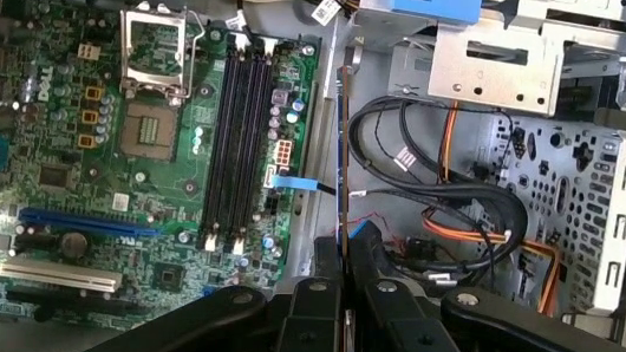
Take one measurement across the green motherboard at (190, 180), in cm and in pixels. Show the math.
Physical size ~ 21.9 cm
Edges: (8, 155), (291, 195)
Size in the image = sqrt((291 - 8)**2 + (195 - 155)**2) = 286 px
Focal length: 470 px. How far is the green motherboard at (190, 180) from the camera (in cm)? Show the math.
Depth = focal length * physical size / size in the image = 470 * 21.9 / 286 = 36.0 cm
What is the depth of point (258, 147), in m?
0.351
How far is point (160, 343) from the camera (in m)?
0.085
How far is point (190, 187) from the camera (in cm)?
35.8
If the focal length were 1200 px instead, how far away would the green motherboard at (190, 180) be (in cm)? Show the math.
Depth = focal length * physical size / size in the image = 1200 * 21.9 / 286 = 91.9 cm
